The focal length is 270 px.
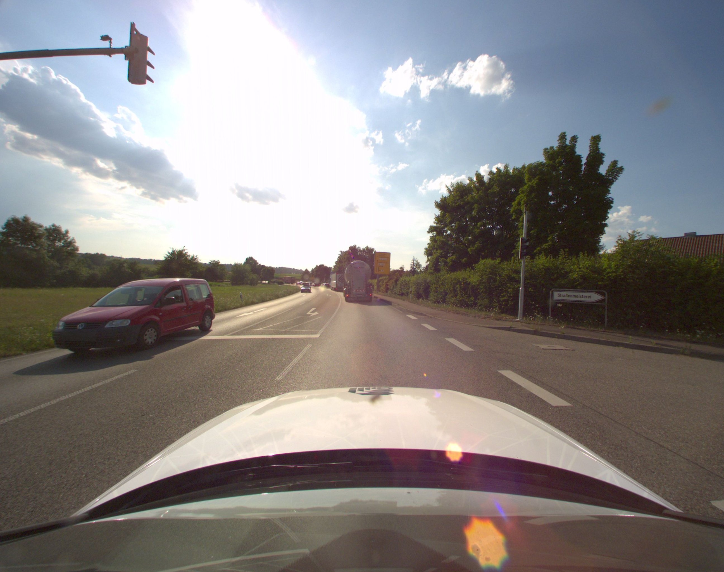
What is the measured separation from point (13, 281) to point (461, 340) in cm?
5461

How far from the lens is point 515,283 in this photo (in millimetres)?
11927

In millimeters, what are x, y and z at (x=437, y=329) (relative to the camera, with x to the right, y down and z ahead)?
(2505, 1561, 9592)

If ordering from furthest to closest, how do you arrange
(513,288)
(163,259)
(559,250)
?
(163,259), (559,250), (513,288)

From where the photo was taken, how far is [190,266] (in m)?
65.2

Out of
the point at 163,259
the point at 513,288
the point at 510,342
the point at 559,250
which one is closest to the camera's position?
the point at 510,342

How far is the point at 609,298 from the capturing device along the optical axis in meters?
9.59

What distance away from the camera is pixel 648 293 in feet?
29.7

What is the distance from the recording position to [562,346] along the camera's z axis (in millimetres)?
7085

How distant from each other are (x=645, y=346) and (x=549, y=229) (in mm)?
9037

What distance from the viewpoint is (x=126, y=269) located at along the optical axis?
5041 centimetres

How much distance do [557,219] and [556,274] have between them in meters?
4.56

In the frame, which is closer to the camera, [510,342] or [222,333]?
[510,342]

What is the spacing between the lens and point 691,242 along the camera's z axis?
32265 millimetres

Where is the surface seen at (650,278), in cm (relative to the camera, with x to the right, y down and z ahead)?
(961, -21, 917)

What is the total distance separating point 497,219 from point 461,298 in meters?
7.40

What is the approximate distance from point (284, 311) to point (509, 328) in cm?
1225

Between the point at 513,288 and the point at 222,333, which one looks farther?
the point at 513,288

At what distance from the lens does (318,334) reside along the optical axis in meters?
8.55

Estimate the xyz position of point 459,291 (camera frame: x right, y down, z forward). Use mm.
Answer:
(5291, 379, 15507)

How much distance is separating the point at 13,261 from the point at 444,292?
51034 millimetres

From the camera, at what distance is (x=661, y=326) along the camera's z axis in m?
9.28

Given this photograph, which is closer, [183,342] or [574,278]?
[183,342]
